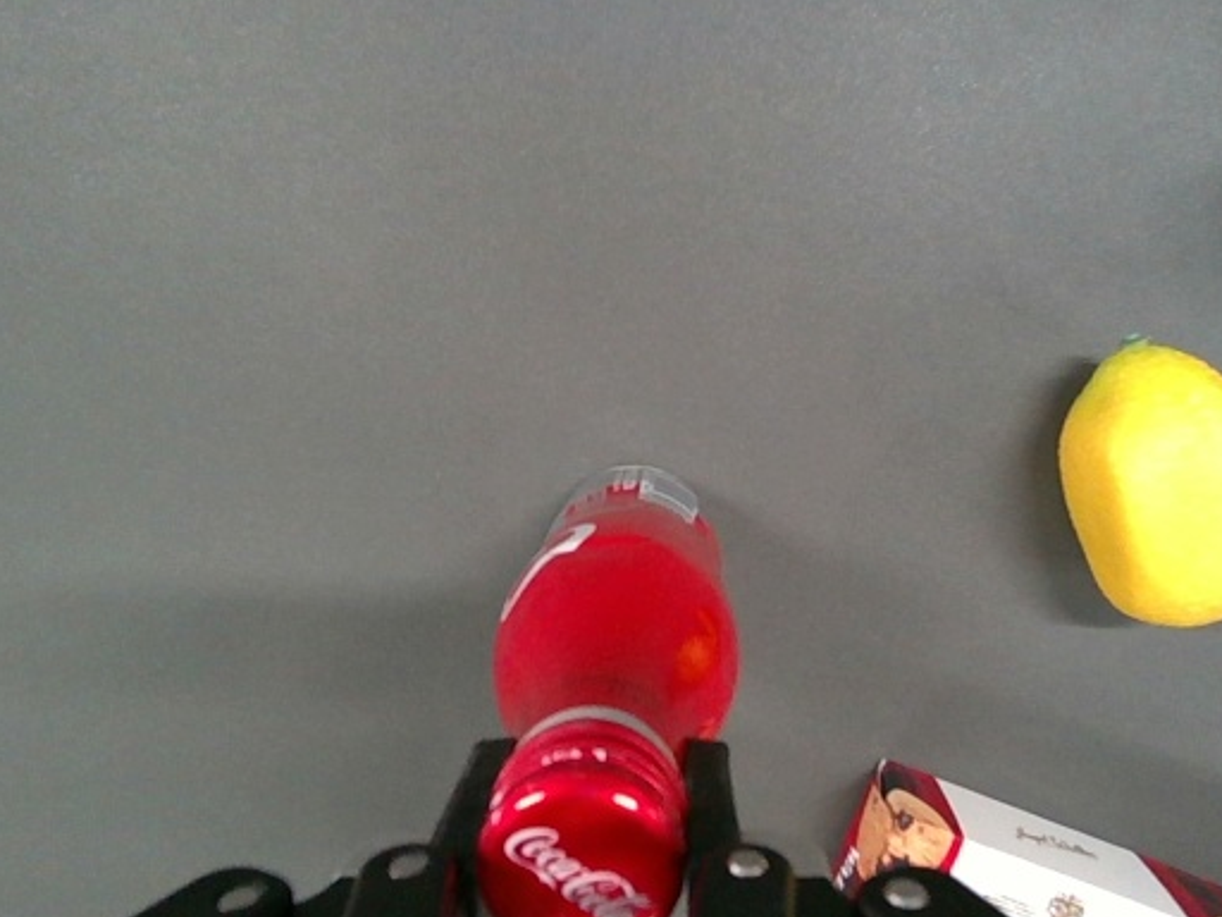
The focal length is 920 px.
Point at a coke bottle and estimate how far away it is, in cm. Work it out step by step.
Location: (616, 655)
Endpoints: (500, 705), (721, 723)
Apparent size = sqrt((721 - 500)^2 + (723 - 705)^2) = 222 px
Real size ≈ 4.2 cm
Distance = focal length * real size / apparent size = 920 * 4.2 / 222 = 17.4 cm
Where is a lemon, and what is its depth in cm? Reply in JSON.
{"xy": [1168, 457], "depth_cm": 24.8}
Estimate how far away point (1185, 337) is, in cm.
28.6
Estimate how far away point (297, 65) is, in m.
0.283
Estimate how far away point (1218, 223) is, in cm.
28.1
